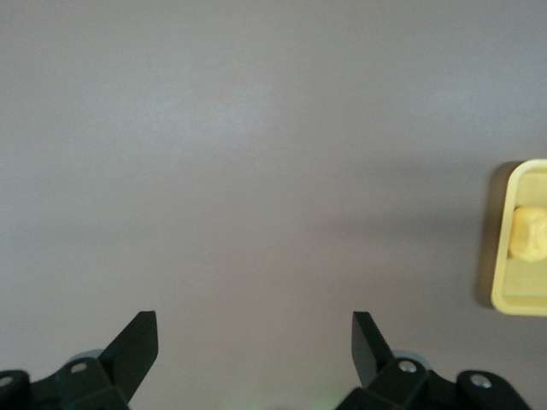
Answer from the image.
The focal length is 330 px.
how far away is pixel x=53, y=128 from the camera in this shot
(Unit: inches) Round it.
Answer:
23in
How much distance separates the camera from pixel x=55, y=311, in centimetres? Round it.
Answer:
68cm
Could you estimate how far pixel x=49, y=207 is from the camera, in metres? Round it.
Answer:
0.63m
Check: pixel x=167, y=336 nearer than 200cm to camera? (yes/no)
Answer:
yes
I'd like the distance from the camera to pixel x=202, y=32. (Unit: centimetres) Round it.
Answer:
54cm
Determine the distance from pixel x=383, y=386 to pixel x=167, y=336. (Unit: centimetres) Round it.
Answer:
65cm
